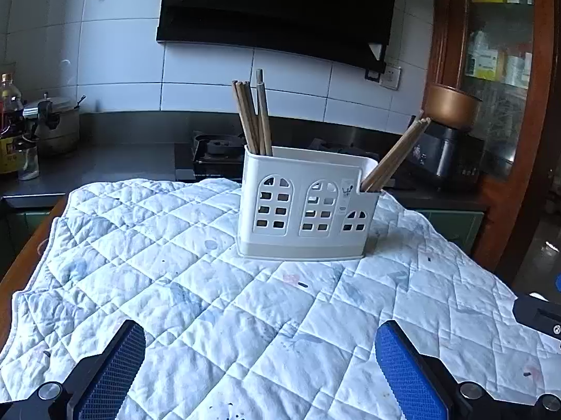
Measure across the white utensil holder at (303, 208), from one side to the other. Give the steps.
Real size ≈ 15.8 cm
Edge pixels: (304, 260), (314, 151)
Apparent size = √((314 - 304)² + (260 - 151)²) = 109 px
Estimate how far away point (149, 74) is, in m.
1.015
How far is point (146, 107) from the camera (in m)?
1.073
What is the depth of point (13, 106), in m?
0.635
